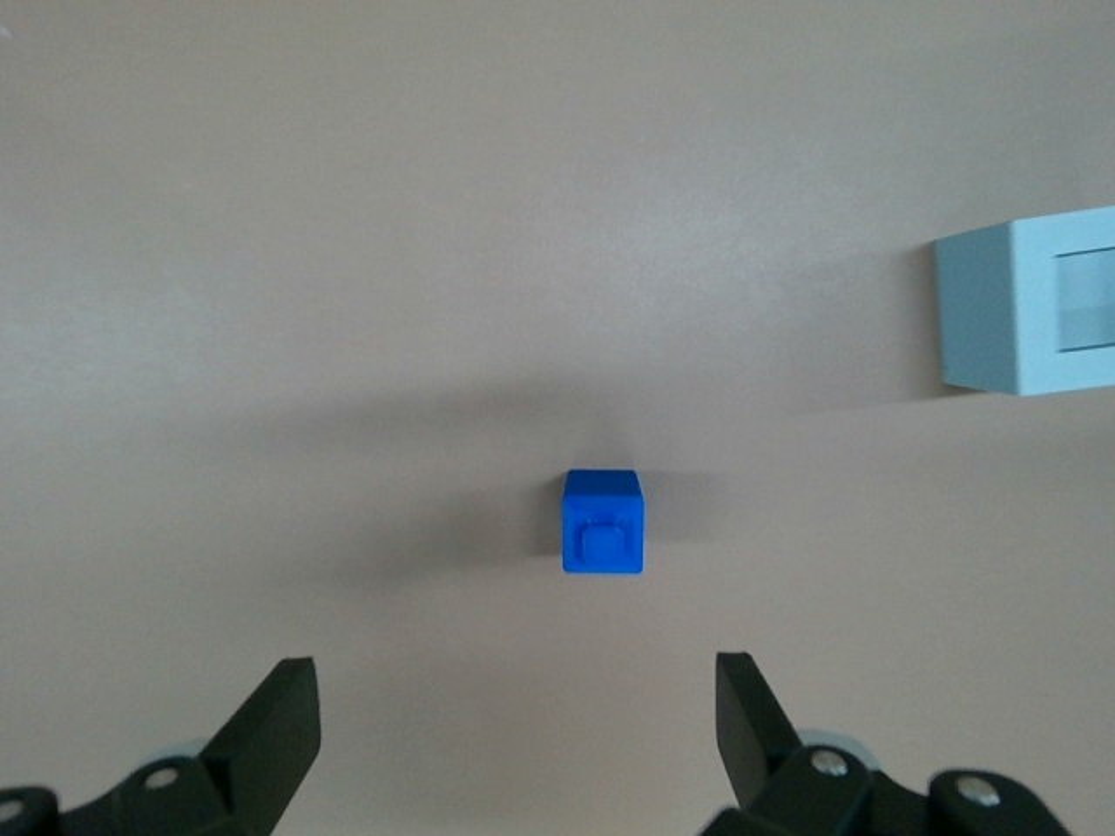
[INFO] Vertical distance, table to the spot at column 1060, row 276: 3 inches
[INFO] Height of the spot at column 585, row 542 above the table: 3 inches
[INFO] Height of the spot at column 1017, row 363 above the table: 3 inches
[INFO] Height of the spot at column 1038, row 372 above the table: 3 inches
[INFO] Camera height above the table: 17 inches
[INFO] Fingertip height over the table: 11 inches
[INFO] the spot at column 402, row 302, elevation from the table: 0 inches
